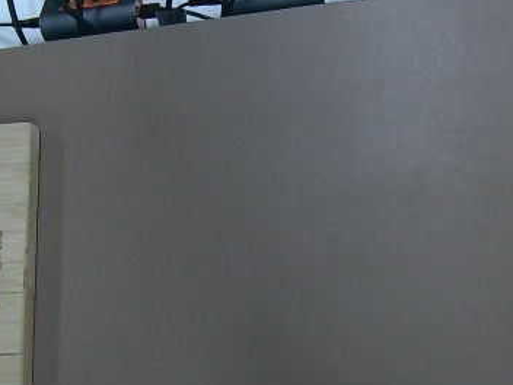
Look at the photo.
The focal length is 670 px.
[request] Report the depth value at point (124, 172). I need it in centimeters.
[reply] 52.4 centimeters
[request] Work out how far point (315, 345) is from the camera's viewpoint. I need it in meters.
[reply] 0.466 meters
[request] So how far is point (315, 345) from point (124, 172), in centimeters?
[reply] 19.6 centimeters
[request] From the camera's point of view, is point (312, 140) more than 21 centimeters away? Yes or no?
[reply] yes
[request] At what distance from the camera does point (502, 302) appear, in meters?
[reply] 0.451 meters
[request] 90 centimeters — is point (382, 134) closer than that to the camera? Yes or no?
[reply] yes
